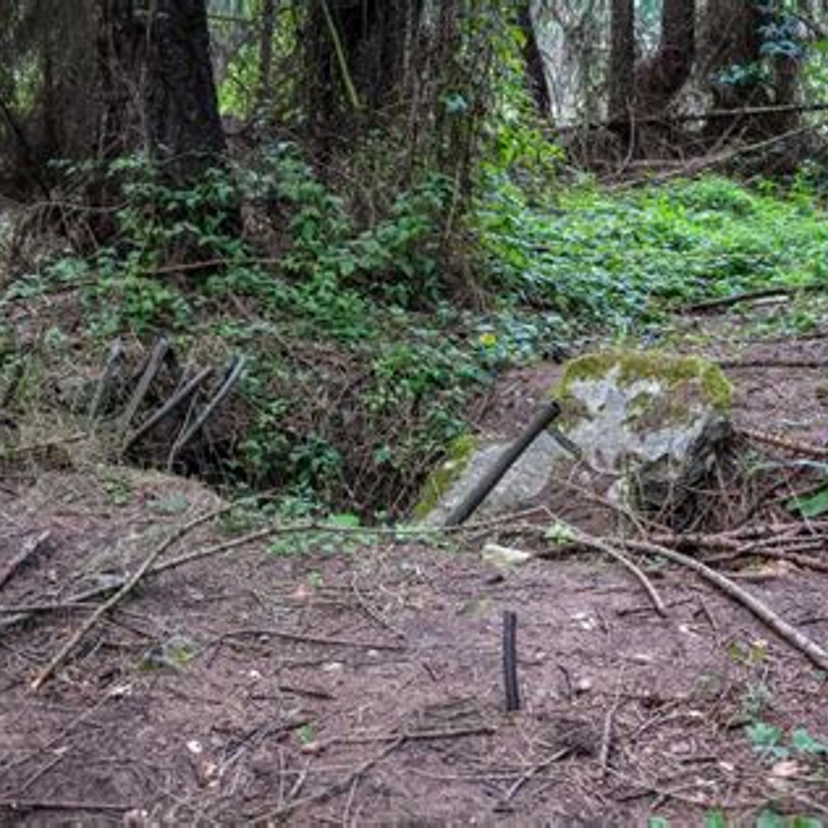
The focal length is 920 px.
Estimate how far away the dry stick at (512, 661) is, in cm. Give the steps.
Edge pixels: (508, 611), (512, 711)
True size: about 27.7 cm
Apparent size = sqrt((512 - 508)^2 + (711 - 611)^2) = 100 px
Depth = focal length * true size / apparent size = 920 * 27.7 / 100 = 254.8 cm
